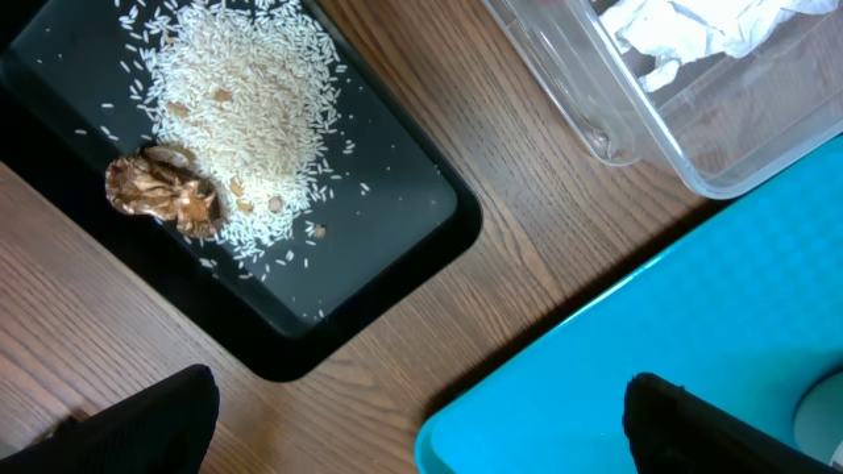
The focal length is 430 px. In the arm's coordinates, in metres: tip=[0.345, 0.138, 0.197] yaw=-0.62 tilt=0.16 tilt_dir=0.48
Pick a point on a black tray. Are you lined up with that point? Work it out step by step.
Black tray: at (382, 225)
Where the gripper would land: (401, 195)
Gap right in the image ~ -0.013 m
Gap up in the image ~ -0.022 m
Image right, in the arm's axes = (cos(yaw), sin(yaw)) = (cos(-0.62), sin(-0.62)) = (0.814, -0.581)
Image up, in the arm's axes = (-sin(yaw), cos(yaw)) = (0.581, 0.814)
Move = gap right * image right + gap up * image up = -0.013 * (0.814, -0.581) + (-0.022) * (0.581, 0.814) = (-0.023, -0.010) m
Goal = tip + move = (0.345, 0.138) + (-0.023, -0.010) = (0.322, 0.128) m
Distance to move = sqrt((-0.023)**2 + (-0.010)**2) = 0.025 m
Lined up (within 0.02 m)? 0.025 >= 0.02, so no
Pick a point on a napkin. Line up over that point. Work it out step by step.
Napkin: at (697, 26)
Where the gripper would land: (401, 195)
Gap right in the image ~ 0.161 m
Gap up in the image ~ 0.101 m
Image right, in the arm's axes = (cos(yaw), sin(yaw)) = (cos(-0.62), sin(-0.62)) = (0.814, -0.581)
Image up, in the arm's axes = (-sin(yaw), cos(yaw)) = (0.581, 0.814)
Move = gap right * image right + gap up * image up = 0.161 * (0.814, -0.581) + 0.101 * (0.581, 0.814) = (0.190, -0.011) m
Goal = tip + move = (0.345, 0.138) + (0.190, -0.011) = (0.535, 0.127) m
Distance to move = sqrt(0.190**2 + (-0.011)**2) = 0.190 m
Already lined up (within 0.02 m)? 0.190 >= 0.02, so no
